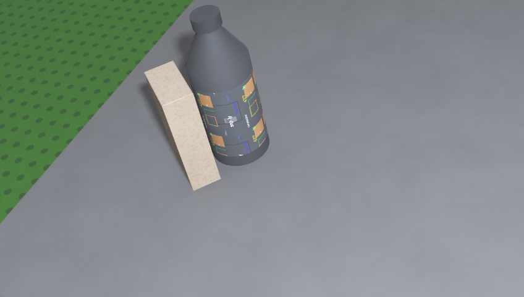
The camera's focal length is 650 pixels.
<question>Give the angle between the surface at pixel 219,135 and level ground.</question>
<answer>roughly 90°</answer>
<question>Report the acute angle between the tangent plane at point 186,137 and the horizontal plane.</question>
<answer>roughly 90°</answer>
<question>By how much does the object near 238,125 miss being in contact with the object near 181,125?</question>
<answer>roughly 0.6 cm</answer>
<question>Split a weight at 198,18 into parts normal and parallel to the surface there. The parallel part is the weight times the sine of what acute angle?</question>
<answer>roughly 0°</answer>
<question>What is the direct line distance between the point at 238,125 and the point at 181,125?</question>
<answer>roughly 6.6 cm</answer>
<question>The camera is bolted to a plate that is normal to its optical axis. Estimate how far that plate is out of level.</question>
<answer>roughly 47°</answer>
